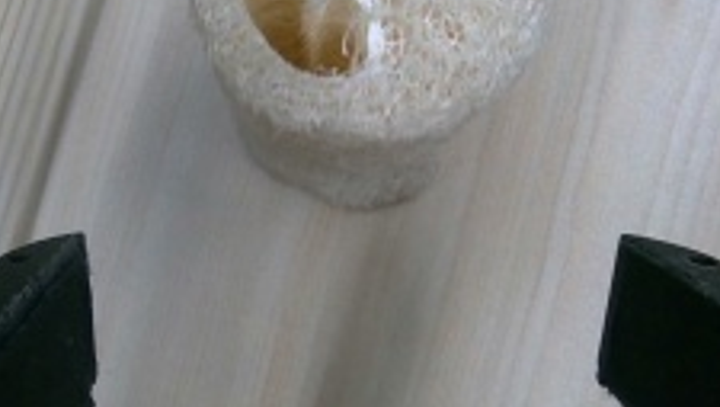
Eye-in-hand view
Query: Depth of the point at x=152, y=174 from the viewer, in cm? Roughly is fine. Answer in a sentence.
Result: The point at x=152, y=174 lies at roughly 19 centimetres from the camera.
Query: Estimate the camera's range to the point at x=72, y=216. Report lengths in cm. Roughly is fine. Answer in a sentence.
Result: In camera coordinates, the point at x=72, y=216 has a depth of 19 centimetres.
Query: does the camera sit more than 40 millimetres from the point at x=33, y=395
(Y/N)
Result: Y
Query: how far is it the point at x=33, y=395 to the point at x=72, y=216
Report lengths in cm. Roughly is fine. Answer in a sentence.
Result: The estimated distance from the point at x=72, y=216 to the point at x=33, y=395 is 12 centimetres.
